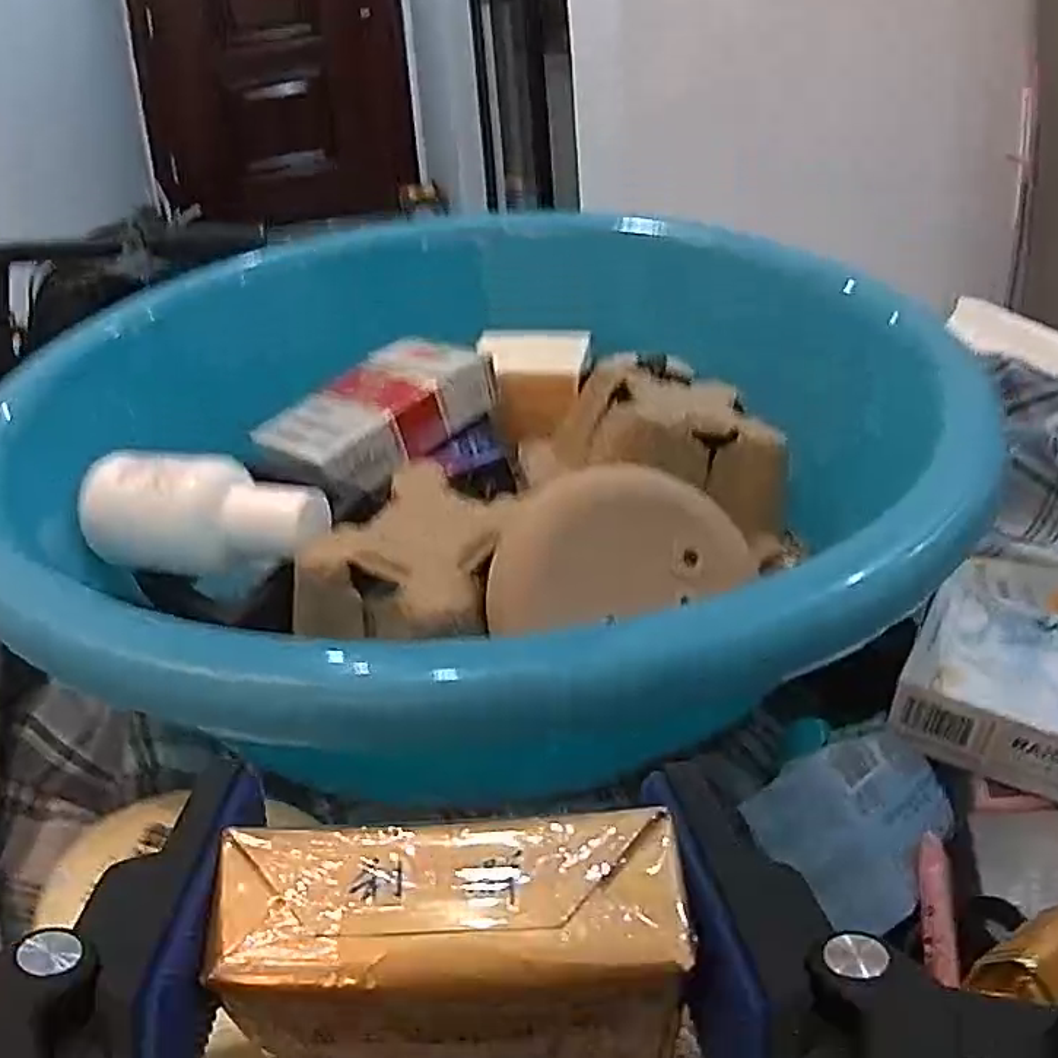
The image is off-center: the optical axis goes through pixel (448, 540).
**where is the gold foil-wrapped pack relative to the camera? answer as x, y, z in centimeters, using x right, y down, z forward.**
[-0.1, 4.5, 8.4]

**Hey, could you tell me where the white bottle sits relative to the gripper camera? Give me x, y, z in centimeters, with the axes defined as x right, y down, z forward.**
[-8.3, -1.1, 28.0]

